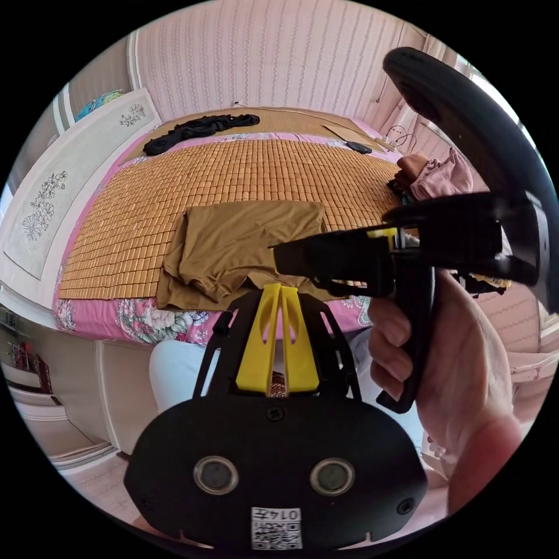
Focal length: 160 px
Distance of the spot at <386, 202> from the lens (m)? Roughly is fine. 0.60
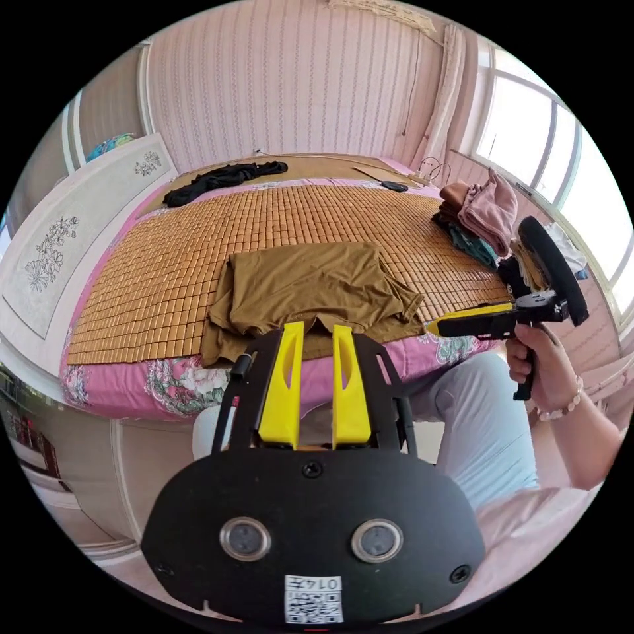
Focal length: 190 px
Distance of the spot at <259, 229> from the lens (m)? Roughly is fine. 0.60
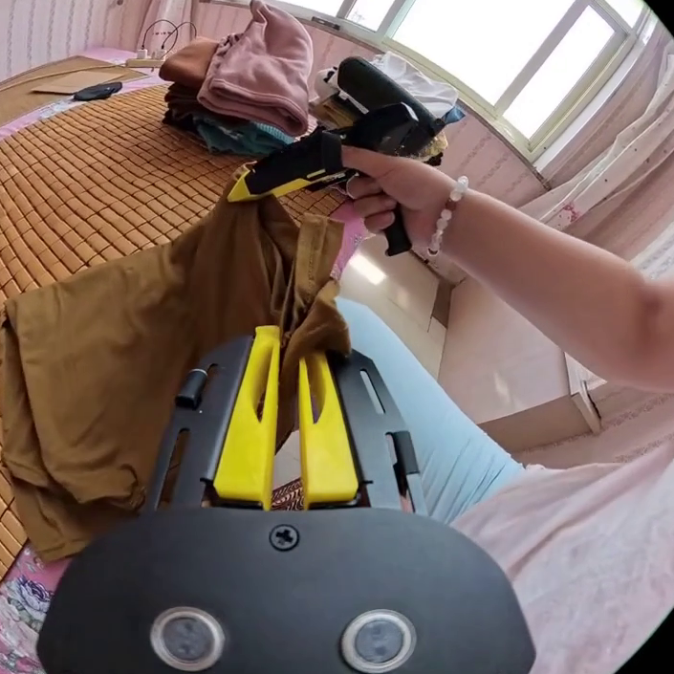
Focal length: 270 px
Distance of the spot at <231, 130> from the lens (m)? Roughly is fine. 0.51
